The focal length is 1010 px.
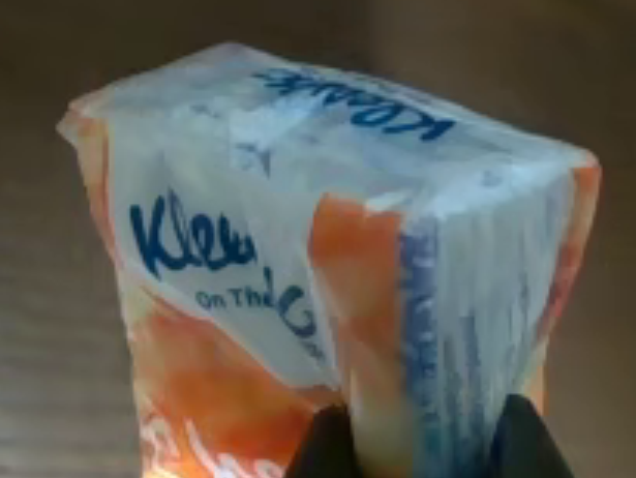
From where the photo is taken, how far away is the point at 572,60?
0.188m

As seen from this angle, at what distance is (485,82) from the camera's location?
180 millimetres

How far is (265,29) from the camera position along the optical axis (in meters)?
0.160

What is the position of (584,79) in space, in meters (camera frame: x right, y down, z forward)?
(0.052, -0.031, 0.190)

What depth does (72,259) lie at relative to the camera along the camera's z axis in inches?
6.05

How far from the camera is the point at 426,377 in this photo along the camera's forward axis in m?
0.080

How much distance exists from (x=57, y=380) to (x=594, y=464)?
0.110 m

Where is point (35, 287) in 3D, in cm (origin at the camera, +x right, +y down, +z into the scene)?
(-4.1, 0.7, 15.2)

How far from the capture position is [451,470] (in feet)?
0.271

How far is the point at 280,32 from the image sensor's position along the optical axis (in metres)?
0.161

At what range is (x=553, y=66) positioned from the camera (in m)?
0.186

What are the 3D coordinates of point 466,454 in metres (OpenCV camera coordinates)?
(0.012, 0.017, 0.083)

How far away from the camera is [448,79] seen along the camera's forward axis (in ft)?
0.579
